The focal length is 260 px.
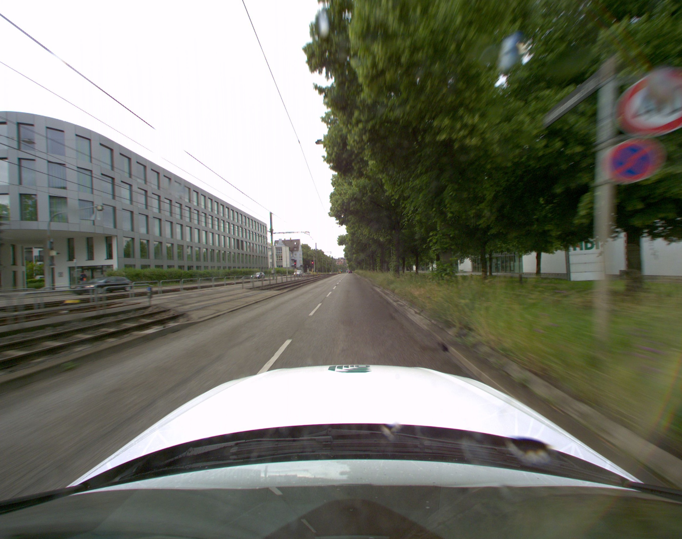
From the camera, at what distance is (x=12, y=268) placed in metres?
34.2

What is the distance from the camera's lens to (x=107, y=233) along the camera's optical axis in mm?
30319

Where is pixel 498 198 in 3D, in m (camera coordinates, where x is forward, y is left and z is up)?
(11.38, -6.83, 3.05)

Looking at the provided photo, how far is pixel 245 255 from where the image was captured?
7088cm

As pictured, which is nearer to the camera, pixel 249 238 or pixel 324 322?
pixel 324 322

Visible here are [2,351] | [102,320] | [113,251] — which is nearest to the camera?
[2,351]

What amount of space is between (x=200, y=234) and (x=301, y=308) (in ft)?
158

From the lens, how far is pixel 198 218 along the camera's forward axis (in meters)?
49.1

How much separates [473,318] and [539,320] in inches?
72.1

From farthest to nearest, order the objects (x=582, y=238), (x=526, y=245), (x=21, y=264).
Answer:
(x=21, y=264) > (x=526, y=245) > (x=582, y=238)

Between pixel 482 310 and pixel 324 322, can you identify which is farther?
pixel 324 322

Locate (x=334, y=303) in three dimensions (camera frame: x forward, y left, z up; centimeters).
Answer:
(1114, 52, -151)

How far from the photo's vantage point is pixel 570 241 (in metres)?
12.6

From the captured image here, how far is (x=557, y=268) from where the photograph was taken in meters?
36.8

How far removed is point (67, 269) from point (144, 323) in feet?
119

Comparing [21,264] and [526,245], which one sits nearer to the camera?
[526,245]

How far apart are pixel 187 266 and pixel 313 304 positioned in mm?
43036

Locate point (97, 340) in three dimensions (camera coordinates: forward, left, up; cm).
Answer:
(588, 573, -165)

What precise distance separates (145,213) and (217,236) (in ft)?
66.8

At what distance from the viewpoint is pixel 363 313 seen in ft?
27.7

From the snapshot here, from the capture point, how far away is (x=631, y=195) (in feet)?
22.4

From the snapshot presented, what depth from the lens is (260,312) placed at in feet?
30.2

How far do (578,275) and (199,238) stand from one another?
55666 mm
